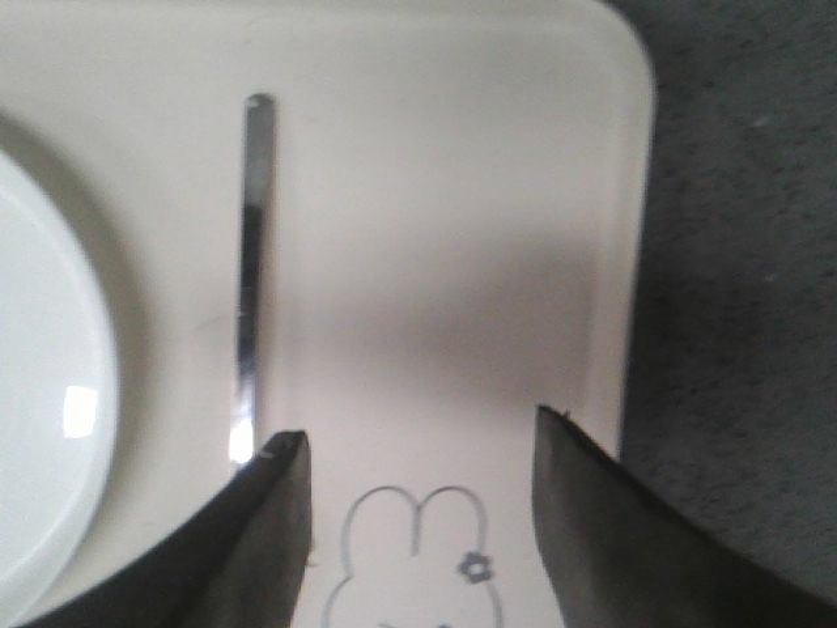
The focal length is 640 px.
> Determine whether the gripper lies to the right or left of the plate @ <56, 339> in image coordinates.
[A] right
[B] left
[A] right
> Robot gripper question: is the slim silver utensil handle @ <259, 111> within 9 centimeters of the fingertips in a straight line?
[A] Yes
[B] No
[B] No
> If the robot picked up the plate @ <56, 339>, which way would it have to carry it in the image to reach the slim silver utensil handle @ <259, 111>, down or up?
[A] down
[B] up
[B] up
